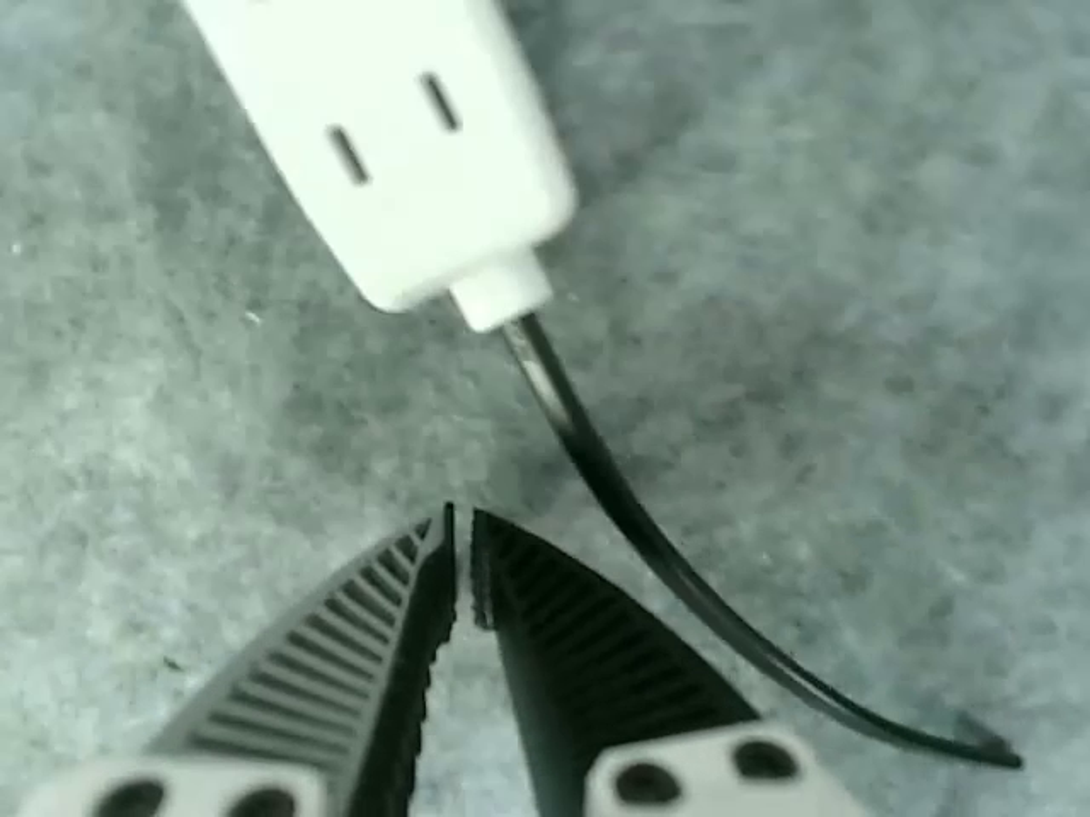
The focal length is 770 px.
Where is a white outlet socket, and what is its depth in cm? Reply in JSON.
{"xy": [399, 155], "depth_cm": 8.7}
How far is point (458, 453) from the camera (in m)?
0.12
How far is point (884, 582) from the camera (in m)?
0.13
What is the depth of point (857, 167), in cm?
10.6
